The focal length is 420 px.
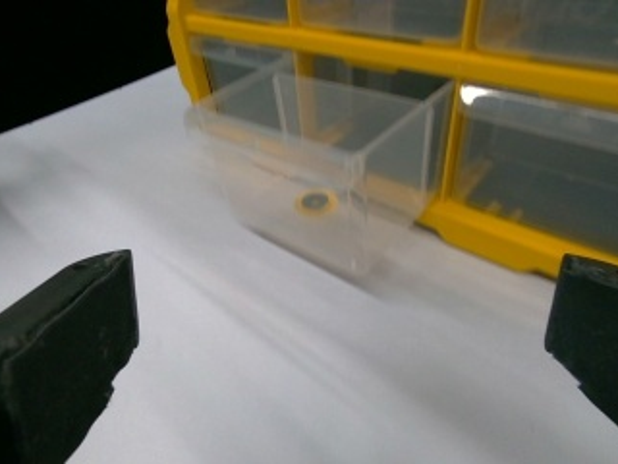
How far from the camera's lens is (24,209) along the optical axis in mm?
370

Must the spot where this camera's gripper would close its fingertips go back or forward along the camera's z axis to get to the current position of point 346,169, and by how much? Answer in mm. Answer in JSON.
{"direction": "forward", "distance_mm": 71}

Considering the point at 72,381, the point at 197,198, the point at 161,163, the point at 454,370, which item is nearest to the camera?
the point at 72,381

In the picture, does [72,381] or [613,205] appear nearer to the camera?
[72,381]

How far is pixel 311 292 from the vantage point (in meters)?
0.263

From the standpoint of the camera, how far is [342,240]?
23.3cm

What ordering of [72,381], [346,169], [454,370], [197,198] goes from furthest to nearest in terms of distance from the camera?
[197,198] > [454,370] > [346,169] > [72,381]

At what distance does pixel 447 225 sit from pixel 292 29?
6.62 inches

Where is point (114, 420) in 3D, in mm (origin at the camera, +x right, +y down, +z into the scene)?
(-99, 96, 210)

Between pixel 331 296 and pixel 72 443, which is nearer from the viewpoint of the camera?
pixel 72 443

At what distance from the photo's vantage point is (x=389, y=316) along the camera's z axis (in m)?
0.243

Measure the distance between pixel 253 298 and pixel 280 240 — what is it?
5.4cm

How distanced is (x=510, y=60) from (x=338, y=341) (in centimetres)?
16.9

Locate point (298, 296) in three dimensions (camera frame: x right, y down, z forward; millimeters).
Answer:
(-7, 40, 261)

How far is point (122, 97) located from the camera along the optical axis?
0.556 m

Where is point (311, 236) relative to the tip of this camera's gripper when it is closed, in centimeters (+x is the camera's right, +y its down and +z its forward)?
(-0.4, -0.4, 13.9)

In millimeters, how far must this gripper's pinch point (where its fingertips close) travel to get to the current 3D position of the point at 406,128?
117

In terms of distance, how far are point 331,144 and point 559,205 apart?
14.2 cm

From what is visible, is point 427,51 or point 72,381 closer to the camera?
point 72,381

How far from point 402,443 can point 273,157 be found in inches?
5.76

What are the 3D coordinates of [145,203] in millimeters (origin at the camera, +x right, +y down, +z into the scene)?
(-140, -24, 357)

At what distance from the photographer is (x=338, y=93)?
25.8 cm

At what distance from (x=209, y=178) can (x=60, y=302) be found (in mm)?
320

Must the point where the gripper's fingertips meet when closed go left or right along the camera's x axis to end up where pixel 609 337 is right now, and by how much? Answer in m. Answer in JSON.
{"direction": "right", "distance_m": 0.047}

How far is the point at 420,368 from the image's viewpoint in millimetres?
216

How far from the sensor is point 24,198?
0.385m

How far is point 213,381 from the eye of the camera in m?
0.222
